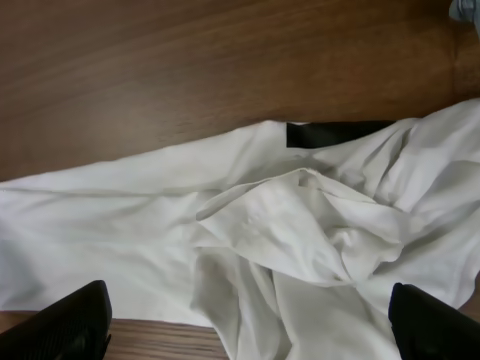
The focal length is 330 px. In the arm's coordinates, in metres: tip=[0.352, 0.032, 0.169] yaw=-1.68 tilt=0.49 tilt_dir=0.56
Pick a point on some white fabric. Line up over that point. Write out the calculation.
White fabric: at (247, 236)
Spot straight below the gripper: (323, 217)
Offset right in the picture ~ -0.058 m
Offset up in the picture ~ -0.018 m
Picture right, in the arm's axes = (cos(yaw), sin(yaw)) = (cos(-1.68), sin(-1.68)) = (-0.109, -0.994)
Picture up, in the arm's axes = (-sin(yaw), cos(yaw)) = (0.994, -0.109)
Move = offset right * picture right + offset up * picture up = -0.058 * (-0.109, -0.994) + (-0.018) * (0.994, -0.109) = (-0.012, 0.060) m
Goal = tip + move = (0.352, 0.032) + (-0.012, 0.060) = (0.340, 0.092) m
Distance to move = sqrt((-0.012)**2 + 0.060**2) = 0.061 m
Lined up before the move (within 0.02 m)? 0.061 >= 0.02, so no
